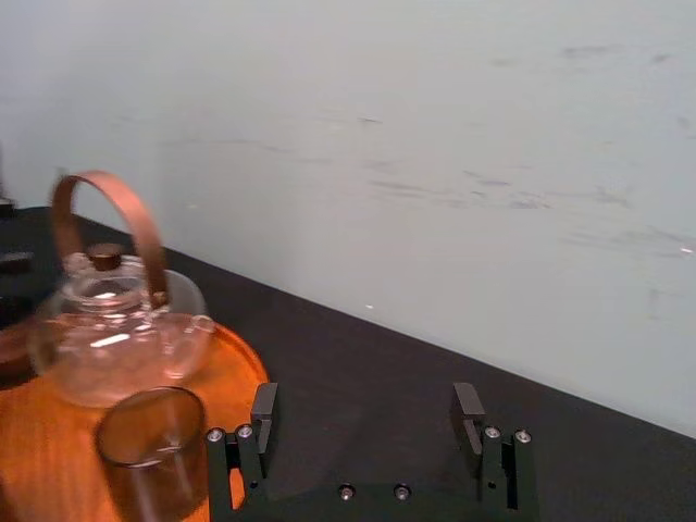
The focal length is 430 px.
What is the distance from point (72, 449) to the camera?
324 mm

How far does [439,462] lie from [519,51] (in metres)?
0.322

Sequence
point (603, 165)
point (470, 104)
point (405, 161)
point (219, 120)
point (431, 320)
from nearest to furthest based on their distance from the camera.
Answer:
point (603, 165) → point (470, 104) → point (405, 161) → point (431, 320) → point (219, 120)

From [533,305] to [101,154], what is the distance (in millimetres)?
674

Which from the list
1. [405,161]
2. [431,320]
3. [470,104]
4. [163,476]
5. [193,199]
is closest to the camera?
[163,476]

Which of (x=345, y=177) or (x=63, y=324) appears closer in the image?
(x=63, y=324)

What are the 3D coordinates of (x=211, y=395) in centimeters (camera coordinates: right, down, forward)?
(-12.4, 11.4, 38.2)

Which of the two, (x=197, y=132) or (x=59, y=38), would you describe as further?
(x=59, y=38)

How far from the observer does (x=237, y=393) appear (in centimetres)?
38.5

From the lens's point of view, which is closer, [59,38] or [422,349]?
[422,349]

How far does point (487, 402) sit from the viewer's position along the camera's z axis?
0.386 metres

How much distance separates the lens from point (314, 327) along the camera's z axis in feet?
1.600

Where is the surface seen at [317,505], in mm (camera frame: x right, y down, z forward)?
(-9, 67, 120)

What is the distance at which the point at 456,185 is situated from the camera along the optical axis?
0.388 meters

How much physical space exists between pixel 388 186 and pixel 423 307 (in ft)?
0.433

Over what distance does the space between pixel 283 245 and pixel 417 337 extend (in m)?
0.198

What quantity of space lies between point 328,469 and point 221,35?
0.455 metres

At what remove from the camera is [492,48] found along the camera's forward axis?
33.5cm

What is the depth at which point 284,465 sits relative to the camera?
0.321m

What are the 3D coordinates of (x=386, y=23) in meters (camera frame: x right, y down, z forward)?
(0.032, -0.214, 0.372)

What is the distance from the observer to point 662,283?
1.077 feet

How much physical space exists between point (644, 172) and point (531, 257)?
105 millimetres

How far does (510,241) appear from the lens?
1.247ft
